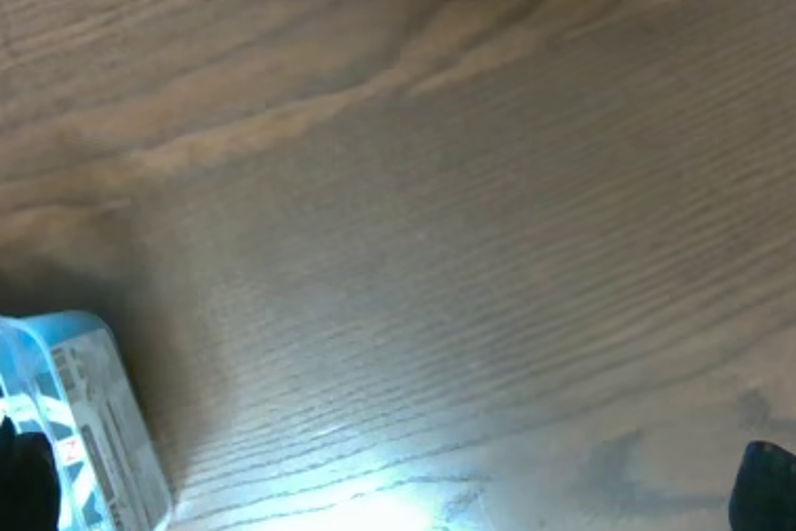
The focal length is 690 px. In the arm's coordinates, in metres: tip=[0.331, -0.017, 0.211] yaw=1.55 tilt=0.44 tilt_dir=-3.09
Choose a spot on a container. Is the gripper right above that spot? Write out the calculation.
Container: at (36, 363)
Going straight down, the gripper lands at: (412, 326)
Gap right in the picture ≈ -0.138 m
Gap up in the picture ≈ -0.008 m
Picture right, in the arm's axes = (cos(yaw), sin(yaw)) = (cos(1.55), sin(1.55)) = (0.021, 1.000)
Picture up, in the arm's axes = (-sin(yaw), cos(yaw)) = (-1.000, 0.021)
Move = gap right · picture right + gap up · picture up = -0.138 · (0.021, 1.000) + (-0.008) · (-1.000, 0.021) = (0.005, -0.138) m
Target = tip + move = (0.331, -0.017) + (0.005, -0.138) = (0.336, -0.155) m
Length of the move = √(0.005² + (-0.138)²) = 0.138 m
Lined up (within 0.02 m)? 0.138 ≥ 0.02, so no
